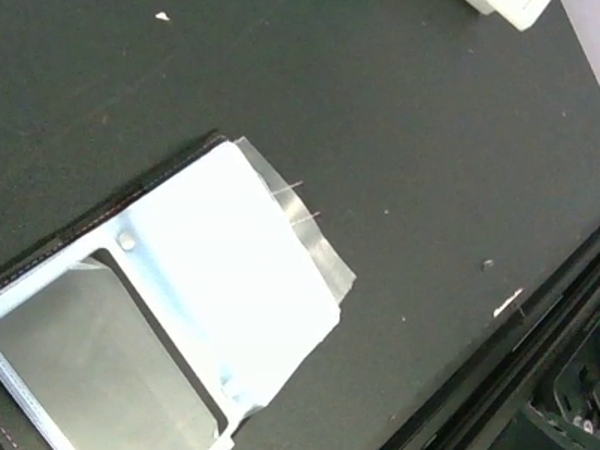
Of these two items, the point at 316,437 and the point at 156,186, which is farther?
the point at 316,437

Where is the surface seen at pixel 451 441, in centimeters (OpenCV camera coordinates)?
(8.2, 11.9, 32.9)

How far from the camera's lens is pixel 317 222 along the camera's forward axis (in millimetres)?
299

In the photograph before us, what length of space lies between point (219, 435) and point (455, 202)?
0.769 ft

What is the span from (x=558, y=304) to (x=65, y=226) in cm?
37.2

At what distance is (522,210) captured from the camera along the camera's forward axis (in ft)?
1.471

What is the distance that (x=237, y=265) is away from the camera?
239 millimetres

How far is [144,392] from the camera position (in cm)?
20.2

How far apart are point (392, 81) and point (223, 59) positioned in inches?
5.22

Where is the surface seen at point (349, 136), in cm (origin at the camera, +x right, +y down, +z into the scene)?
(2.7, -4.9, 33.4)

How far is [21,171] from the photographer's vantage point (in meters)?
0.203

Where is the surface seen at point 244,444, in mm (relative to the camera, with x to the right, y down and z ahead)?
(-23, 89, 235)

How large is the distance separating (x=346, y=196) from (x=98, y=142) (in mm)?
140

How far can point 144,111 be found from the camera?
0.246 m

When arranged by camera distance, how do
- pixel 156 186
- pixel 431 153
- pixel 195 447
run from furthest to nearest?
pixel 431 153, pixel 156 186, pixel 195 447

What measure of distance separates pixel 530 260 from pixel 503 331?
0.072 m

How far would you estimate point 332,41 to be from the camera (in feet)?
1.144

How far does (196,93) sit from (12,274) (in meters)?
0.122

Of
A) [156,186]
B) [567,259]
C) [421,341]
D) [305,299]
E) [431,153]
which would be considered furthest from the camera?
[567,259]

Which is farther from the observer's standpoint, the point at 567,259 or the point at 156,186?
the point at 567,259

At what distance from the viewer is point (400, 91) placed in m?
0.382

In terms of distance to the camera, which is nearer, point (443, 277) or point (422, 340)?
point (422, 340)

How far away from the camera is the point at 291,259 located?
0.255 m
